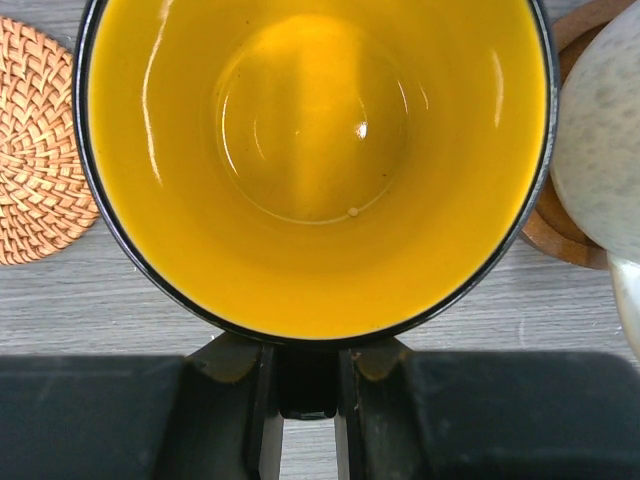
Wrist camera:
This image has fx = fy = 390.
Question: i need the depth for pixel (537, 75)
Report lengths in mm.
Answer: about 74 mm

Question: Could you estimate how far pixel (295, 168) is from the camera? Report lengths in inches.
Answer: about 5.4 in

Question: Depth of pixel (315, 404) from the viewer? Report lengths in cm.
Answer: about 9.2 cm

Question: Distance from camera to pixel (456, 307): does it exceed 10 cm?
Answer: yep

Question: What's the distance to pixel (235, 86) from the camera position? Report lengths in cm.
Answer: about 13.0 cm

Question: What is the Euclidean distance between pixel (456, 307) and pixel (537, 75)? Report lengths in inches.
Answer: about 4.9 in

